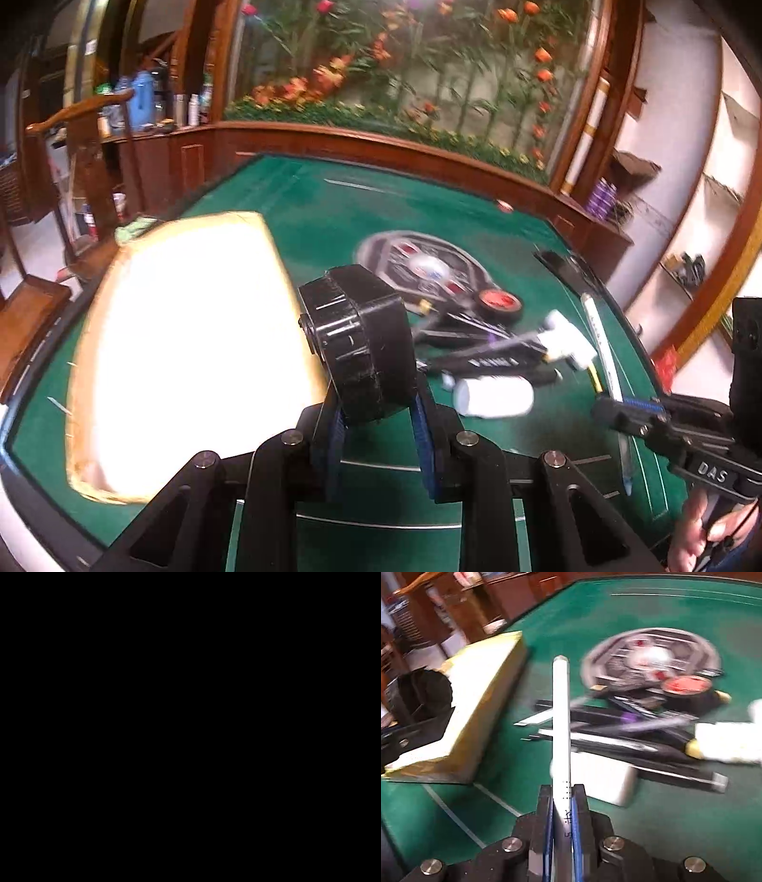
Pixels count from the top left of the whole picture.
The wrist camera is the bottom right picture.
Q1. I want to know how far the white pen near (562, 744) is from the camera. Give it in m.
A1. 0.118

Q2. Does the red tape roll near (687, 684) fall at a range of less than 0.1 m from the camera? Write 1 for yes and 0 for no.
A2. 0

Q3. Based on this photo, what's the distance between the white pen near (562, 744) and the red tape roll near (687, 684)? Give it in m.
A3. 0.197

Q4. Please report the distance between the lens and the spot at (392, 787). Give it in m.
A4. 0.305

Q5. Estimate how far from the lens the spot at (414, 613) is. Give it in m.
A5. 3.094

